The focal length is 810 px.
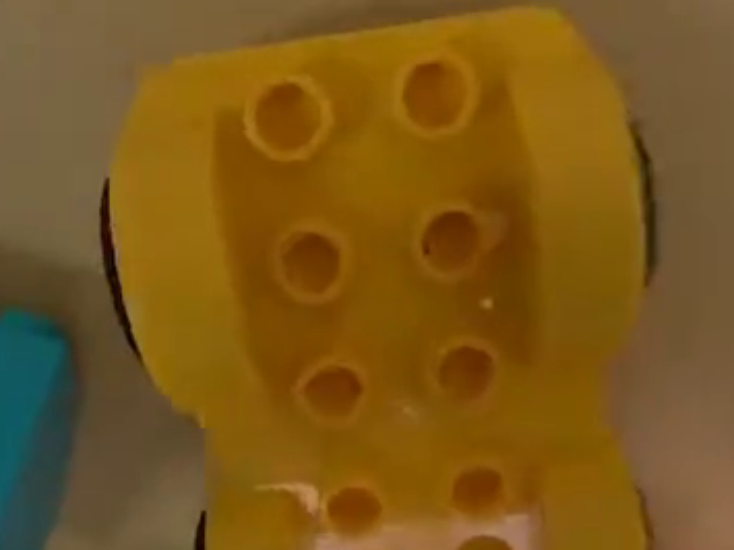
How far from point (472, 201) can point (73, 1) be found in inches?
2.30

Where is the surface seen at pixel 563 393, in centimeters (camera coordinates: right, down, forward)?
(2.4, 1.5, 9.7)

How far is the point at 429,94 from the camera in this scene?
90mm

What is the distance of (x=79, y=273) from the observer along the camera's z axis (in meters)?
0.116

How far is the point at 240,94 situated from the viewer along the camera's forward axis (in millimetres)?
90

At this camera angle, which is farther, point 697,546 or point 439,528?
point 697,546

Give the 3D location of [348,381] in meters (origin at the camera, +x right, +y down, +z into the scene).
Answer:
(-0.002, 0.013, 0.095)

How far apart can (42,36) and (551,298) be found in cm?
7.3

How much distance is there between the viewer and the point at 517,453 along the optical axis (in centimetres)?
9.9

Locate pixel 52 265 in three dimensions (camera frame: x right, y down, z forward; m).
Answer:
(-0.044, -0.001, 0.115)

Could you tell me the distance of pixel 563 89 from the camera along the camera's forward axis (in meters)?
0.088

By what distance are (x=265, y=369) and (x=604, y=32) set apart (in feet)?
0.207

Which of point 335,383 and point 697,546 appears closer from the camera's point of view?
point 335,383

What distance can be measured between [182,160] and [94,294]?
39mm

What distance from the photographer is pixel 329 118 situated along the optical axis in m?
0.088

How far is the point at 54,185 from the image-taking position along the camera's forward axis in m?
0.113

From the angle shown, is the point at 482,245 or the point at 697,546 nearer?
the point at 482,245

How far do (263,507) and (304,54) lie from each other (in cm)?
5.4

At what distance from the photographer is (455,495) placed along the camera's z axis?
99 mm

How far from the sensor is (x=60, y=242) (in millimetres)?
115
